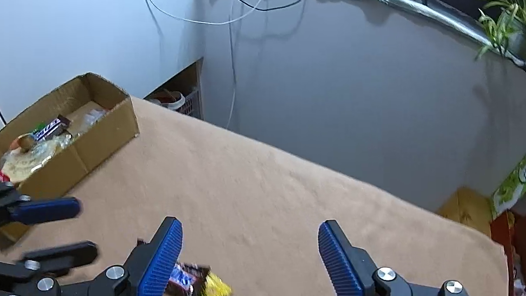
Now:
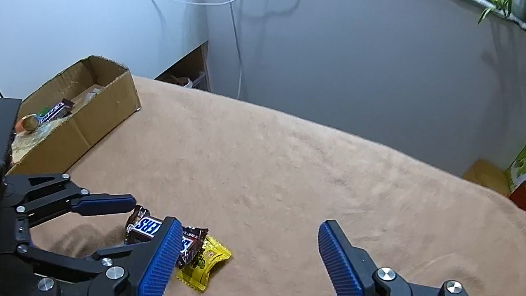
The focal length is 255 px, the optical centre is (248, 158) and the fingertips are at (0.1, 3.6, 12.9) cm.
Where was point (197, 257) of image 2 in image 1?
[200, 292]
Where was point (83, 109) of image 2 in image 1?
[85, 135]
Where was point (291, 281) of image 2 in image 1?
out of view
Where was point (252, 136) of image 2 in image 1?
[250, 174]
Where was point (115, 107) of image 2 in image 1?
[114, 133]
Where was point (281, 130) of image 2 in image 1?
[278, 169]
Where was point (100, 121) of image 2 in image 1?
[99, 147]
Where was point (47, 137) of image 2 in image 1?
[48, 160]
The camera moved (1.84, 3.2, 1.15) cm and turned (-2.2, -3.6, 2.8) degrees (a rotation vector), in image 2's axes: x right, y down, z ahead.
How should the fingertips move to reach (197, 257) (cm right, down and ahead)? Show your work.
Same point in image 1: (200, 292)
Lens distortion: large, but it mostly cancels out here
Corrected for the turn = (200, 292) rotated by (2.2, 3.6, -2.8) degrees = (223, 280)
Shift in x = 223 − 197 = 26 px
Pixels from centre = 223 − 248 = -25 px
Depth = (focal length × move right − pixels from centre × move ahead) / shift = (255 × 1.84 − (-25) × 1.15) / 26 = (469.2 − (-28.75)) / 26 = 497.95 / 26 = 19.2 cm
Right of the camera ≈ -4.1 cm
Down from the camera ≈ 8.0 cm
From the fingertips = (right, down, depth) − fingertips = (-4.1, 8.0, 19.2) − (0.1, 3.6, 12.9) = (-4.2, 4.4, 6.3) cm
Is that point where the fingertips would close? no
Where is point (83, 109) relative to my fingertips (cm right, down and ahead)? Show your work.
Same point in image 1: (85, 135)
Lens distortion: too large to triangulate
Estimated depth ≈ 25.7 cm
Right of the camera ≈ -19.9 cm
Down from the camera ≈ -6.0 cm
From the fingertips = (right, down, depth) − fingertips = (-19.9, -6.0, 25.7) − (0.1, 3.6, 12.9) = (-20.0, -9.6, 12.8) cm
Is that point where the fingertips would close? no
